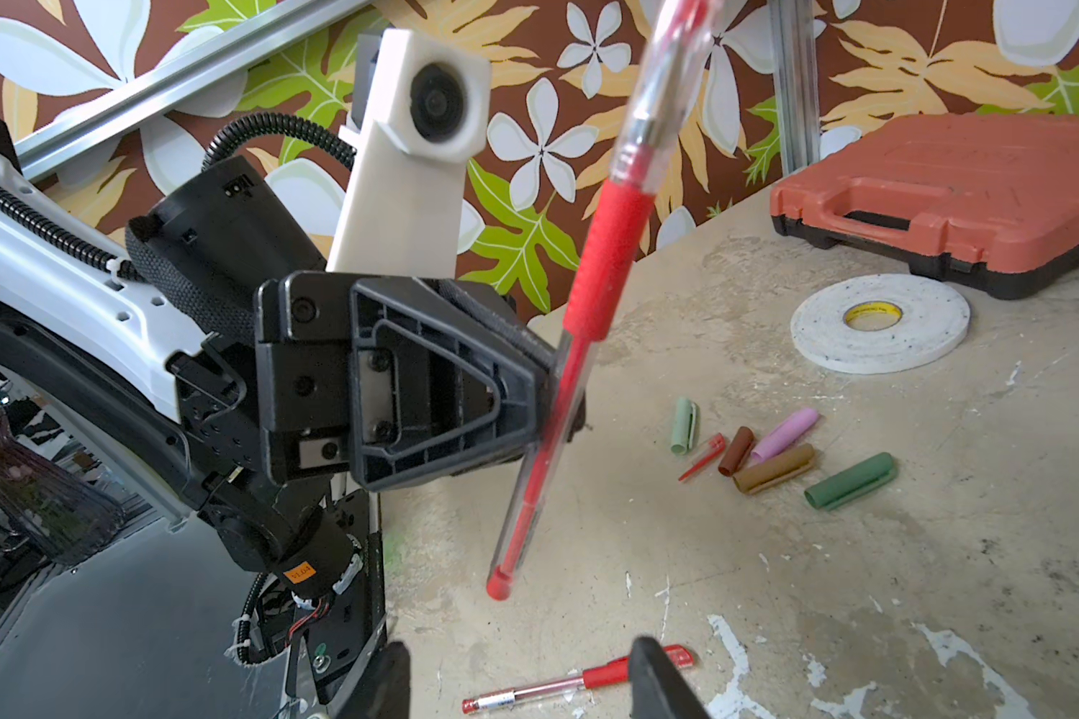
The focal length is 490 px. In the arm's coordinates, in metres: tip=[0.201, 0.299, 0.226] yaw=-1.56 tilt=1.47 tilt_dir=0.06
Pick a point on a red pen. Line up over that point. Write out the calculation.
Red pen: at (599, 676)
Spot straight below the gripper: below the picture
Gap right in the picture ≈ -0.027 m
Gap up in the picture ≈ 0.103 m
Picture right, in the arm's axes = (cos(yaw), sin(yaw)) = (cos(-1.56), sin(-1.56)) = (0.011, -1.000)
Picture up, in the arm's axes = (-sin(yaw), cos(yaw)) = (1.000, 0.011)
Move = gap right * picture right + gap up * picture up = -0.027 * (0.011, -1.000) + 0.103 * (1.000, 0.011) = (0.103, 0.028) m
Target = tip + move = (0.201, 0.299) + (0.103, 0.028) = (0.304, 0.327) m
Distance to move = sqrt(0.103^2 + 0.028^2) = 0.107 m
Lined up already (within 0.02 m)? 0.107 >= 0.02, so no
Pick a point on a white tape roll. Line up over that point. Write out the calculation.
White tape roll: at (926, 334)
Spot straight below the gripper: below the picture
Gap right in the picture ≈ 0.266 m
Gap up in the picture ≈ 0.280 m
Picture right, in the arm's axes = (cos(yaw), sin(yaw)) = (cos(-1.56), sin(-1.56)) = (0.011, -1.000)
Picture up, in the arm's axes = (-sin(yaw), cos(yaw)) = (1.000, 0.011)
Move = gap right * picture right + gap up * picture up = 0.266 * (0.011, -1.000) + 0.280 * (1.000, 0.011) = (0.283, -0.263) m
Target = tip + move = (0.201, 0.299) + (0.283, -0.263) = (0.484, 0.036) m
Distance to move = sqrt(0.283^2 + (-0.263)^2) = 0.386 m
Lined up already (within 0.02 m)? 0.386 >= 0.02, so no
